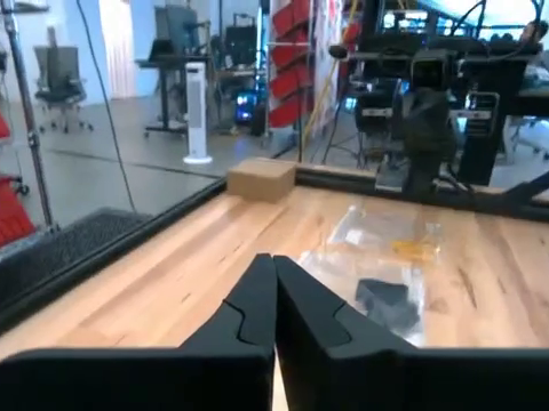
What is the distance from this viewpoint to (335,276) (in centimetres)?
47.4

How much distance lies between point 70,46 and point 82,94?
1.933 feet

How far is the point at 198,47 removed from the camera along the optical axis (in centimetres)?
443.1

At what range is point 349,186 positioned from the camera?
0.776 metres

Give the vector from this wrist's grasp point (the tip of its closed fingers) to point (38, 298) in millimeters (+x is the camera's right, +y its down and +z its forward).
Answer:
(-254, 80, 264)

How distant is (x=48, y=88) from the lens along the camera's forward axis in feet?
14.985

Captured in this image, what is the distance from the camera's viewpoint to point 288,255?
0.522m

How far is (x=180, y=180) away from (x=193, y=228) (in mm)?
2730

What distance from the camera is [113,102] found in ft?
15.588

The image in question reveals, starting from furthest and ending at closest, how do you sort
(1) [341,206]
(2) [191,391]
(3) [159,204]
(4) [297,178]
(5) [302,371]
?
1. (3) [159,204]
2. (4) [297,178]
3. (1) [341,206]
4. (5) [302,371]
5. (2) [191,391]

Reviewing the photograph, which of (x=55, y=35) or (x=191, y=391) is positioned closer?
(x=191, y=391)

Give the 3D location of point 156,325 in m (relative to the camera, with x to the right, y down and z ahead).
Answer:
(-0.121, 0.123, 0.367)

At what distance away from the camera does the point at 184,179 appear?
10.661ft

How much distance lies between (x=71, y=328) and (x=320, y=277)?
289mm

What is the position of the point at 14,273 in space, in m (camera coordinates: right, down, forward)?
(-0.517, 0.136, 0.688)

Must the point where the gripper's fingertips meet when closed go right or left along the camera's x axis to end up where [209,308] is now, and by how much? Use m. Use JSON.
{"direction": "left", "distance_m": 0.071}

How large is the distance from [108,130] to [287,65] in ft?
7.970

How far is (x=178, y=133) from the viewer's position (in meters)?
4.544

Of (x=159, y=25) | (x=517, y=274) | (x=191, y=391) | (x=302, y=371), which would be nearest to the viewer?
(x=191, y=391)

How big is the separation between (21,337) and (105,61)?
5.034m

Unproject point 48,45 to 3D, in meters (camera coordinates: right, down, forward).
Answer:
(-2.846, -2.029, 4.420)

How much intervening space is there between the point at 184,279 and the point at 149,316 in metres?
0.079

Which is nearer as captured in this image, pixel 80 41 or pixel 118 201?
pixel 118 201

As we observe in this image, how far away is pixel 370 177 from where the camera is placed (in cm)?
82.2

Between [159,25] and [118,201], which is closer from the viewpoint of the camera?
[118,201]

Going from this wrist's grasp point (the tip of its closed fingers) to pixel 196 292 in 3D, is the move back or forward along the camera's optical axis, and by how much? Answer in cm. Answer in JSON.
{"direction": "forward", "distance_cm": 31.5}

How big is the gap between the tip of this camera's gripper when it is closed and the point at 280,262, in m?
0.012
